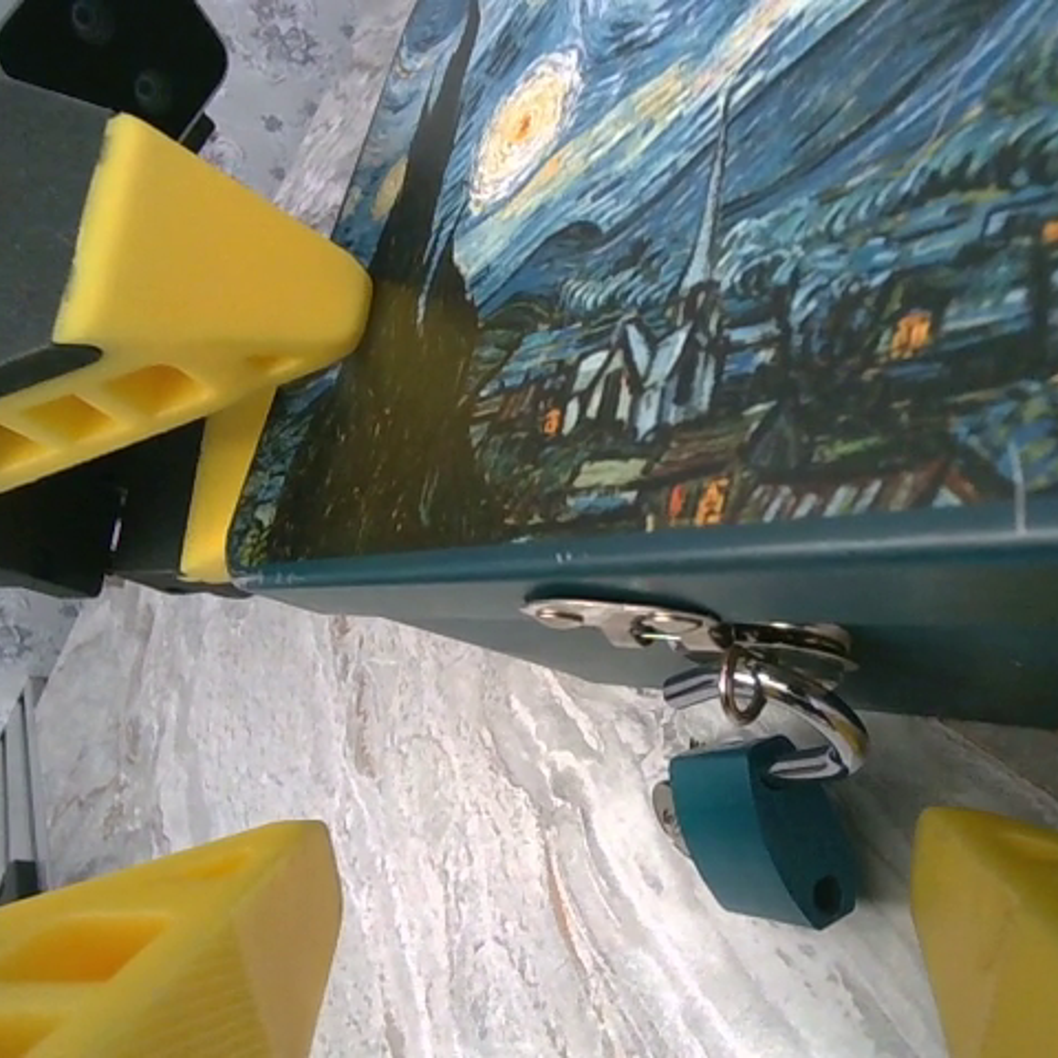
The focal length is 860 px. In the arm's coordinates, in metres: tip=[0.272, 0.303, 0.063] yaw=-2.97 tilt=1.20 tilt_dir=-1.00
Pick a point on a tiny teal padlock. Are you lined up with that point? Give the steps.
Tiny teal padlock: at (765, 849)
Spot straight below the gripper: (762, 886)
Offset right in the image ≈ 0.005 m
Offset up in the image ≈ 0.003 m
Image right, in the arm's axes = (cos(yaw), sin(yaw)) = (cos(-2.97), sin(-2.97)) = (-0.985, -0.171)
Image up, in the arm's axes = (-sin(yaw), cos(yaw)) = (0.171, -0.985)
Move = offset right * image right + offset up * image up = 0.005 * (-0.985, -0.171) + 0.003 * (0.171, -0.985) = (-0.004, -0.004) m
Target = tip + move = (0.272, 0.303) + (-0.004, -0.004) = (0.268, 0.299) m
Distance to move = sqrt((-0.004)^2 + (-0.004)^2) = 0.006 m
Lined up (within 0.02 m)? 0.006 < 0.02, so yes
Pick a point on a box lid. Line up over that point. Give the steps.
Box lid: at (898, 265)
Spot straight below the gripper: (762, 886)
Offset right in the image ≈ 0.055 m
Offset up in the image ≈ 0.025 m
Image right, in the arm's axes = (cos(yaw), sin(yaw)) = (cos(-2.97), sin(-2.97)) = (-0.985, -0.171)
Image up, in the arm's axes = (-sin(yaw), cos(yaw)) = (0.171, -0.985)
Move = offset right * image right + offset up * image up = 0.055 * (-0.985, -0.171) + 0.025 * (0.171, -0.985) = (-0.050, -0.034) m
Target = tip + move = (0.272, 0.303) + (-0.050, -0.034) = (0.222, 0.269) m
Distance to move = sqrt((-0.050)^2 + (-0.034)^2) = 0.060 m
Lined up already (within 0.02 m)? 0.060 >= 0.02, so no
